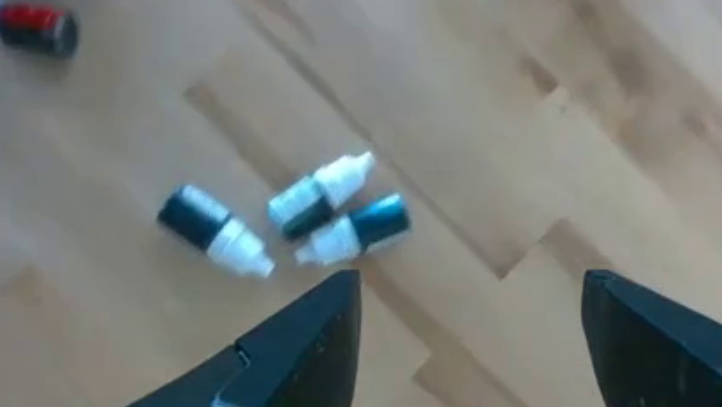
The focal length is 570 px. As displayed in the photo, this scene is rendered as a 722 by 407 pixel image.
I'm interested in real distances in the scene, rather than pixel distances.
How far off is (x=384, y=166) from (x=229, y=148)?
66mm

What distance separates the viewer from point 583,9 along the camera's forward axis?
0.882 feet

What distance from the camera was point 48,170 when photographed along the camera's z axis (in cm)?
24.5

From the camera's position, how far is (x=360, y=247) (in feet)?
0.792

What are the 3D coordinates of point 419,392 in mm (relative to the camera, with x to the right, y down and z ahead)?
(26, 81, 244)

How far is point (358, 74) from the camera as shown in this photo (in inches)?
10.14

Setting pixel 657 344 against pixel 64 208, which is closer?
pixel 657 344

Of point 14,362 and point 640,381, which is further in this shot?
point 14,362

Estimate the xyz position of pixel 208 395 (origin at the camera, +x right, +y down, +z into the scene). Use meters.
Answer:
(-0.016, 0.021, 0.065)

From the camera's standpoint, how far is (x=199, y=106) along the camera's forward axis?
25.2 centimetres

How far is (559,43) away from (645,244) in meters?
0.104

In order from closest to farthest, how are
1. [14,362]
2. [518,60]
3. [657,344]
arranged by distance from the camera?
[657,344], [14,362], [518,60]

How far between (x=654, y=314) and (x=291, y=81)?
20.3 cm

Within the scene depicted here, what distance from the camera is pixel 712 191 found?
0.864ft

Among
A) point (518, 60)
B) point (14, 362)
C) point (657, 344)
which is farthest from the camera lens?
point (518, 60)

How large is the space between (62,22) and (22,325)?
0.391 feet

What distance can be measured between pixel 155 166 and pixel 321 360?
18.8 cm

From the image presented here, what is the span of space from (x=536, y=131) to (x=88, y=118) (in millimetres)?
192

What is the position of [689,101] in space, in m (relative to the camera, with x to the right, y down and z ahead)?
(0.163, -0.051, 0.268)

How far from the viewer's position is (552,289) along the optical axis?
253 millimetres

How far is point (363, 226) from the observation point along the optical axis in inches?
9.38

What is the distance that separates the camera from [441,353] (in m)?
0.247
